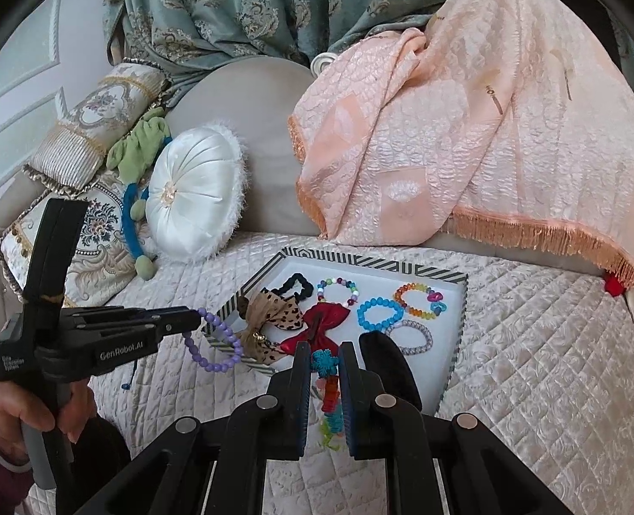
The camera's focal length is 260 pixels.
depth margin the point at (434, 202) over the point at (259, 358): 7 centimetres
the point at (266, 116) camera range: 56 centimetres
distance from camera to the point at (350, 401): 7 centimetres
